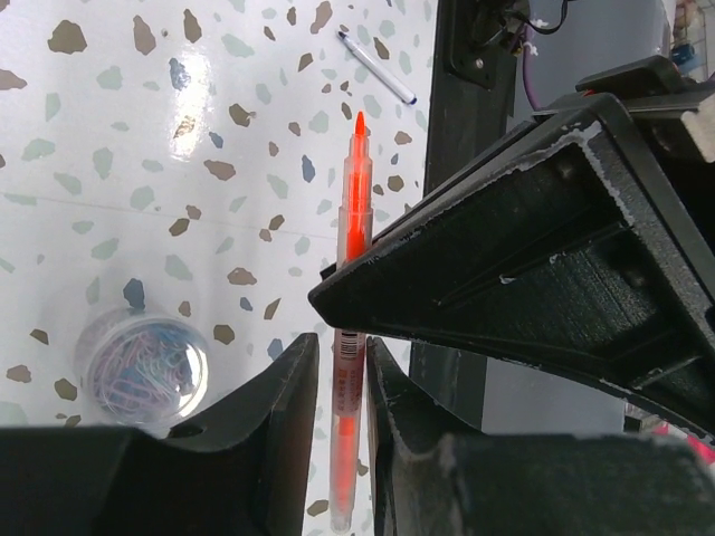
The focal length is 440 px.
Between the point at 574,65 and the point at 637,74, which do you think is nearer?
the point at 637,74

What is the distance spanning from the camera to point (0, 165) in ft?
0.699

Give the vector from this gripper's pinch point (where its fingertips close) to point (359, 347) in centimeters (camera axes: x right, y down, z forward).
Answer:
(0.7, -0.1, -1.6)

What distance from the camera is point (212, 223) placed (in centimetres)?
28.1

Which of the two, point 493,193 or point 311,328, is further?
point 311,328

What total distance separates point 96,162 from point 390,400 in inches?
9.11

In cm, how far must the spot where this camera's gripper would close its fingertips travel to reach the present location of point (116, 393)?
14.7

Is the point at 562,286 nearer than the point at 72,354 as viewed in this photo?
Yes

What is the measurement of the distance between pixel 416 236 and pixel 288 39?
0.261 metres

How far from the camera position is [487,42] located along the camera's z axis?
427mm

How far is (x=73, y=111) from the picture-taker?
23.0cm

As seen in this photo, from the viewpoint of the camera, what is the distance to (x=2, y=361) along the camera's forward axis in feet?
0.711

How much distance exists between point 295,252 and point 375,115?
0.451ft

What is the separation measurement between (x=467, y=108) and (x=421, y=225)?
36.4 cm

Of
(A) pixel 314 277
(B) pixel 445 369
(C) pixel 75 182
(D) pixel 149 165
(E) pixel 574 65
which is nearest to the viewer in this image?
(C) pixel 75 182

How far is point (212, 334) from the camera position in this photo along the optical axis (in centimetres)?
28.4

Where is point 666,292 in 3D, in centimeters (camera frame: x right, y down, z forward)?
(6.5, 0.4, 9.2)

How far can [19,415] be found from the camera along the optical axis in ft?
0.729

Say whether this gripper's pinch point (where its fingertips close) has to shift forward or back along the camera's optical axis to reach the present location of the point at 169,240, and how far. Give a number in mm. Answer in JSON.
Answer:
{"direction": "forward", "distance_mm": 116}

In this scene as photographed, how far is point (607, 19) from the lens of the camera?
61.2 centimetres

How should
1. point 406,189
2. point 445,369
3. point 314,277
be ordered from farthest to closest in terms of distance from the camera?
point 445,369 → point 406,189 → point 314,277

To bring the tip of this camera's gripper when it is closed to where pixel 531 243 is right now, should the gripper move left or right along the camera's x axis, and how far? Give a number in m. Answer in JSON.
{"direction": "right", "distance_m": 0.048}

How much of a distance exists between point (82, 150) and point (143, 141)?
3.2 centimetres

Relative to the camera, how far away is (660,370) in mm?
103

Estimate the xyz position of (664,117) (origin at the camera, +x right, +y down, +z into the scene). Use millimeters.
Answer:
(51, -26, 74)

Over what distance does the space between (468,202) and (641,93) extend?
0.137 feet

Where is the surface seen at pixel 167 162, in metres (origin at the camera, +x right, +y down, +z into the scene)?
(-0.119, -0.066, 0.261)
